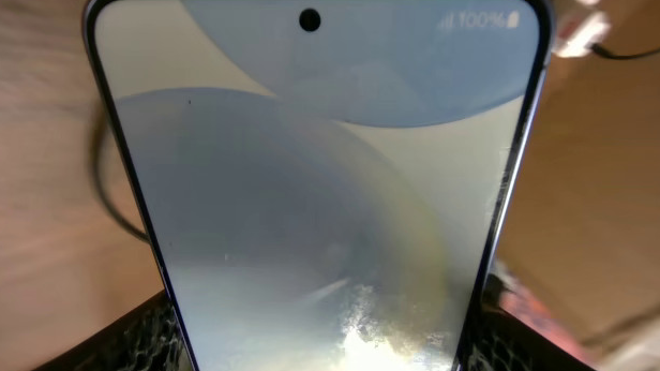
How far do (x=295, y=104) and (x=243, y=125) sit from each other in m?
0.01

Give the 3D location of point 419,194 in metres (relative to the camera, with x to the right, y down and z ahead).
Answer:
(0.019, 0.002, 0.073)

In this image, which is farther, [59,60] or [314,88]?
[59,60]

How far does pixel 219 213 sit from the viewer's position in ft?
0.25

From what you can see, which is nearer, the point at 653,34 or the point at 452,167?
the point at 452,167

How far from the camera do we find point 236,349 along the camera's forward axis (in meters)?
0.10

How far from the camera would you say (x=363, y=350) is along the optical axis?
0.319ft

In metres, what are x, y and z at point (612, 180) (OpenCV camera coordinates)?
(0.564, -0.010, 0.690)

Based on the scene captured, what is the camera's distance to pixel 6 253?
0.20m

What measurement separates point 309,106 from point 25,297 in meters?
0.28

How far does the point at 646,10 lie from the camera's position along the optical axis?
2.044 ft

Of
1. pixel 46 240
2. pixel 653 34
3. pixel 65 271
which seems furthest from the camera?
pixel 653 34

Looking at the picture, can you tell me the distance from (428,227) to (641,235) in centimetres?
84.1

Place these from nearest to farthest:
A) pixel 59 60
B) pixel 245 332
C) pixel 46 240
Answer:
pixel 245 332, pixel 59 60, pixel 46 240

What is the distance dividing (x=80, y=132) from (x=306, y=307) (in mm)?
151

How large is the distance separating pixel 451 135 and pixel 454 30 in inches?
0.74

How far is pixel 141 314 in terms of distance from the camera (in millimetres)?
76

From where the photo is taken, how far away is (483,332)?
0.267 ft

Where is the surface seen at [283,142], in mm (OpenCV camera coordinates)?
(-9, -9, 69)

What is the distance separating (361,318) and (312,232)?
0.099 feet

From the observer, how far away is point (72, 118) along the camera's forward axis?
0.16m

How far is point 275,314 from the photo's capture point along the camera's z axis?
91mm

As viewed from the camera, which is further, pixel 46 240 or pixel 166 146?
pixel 46 240
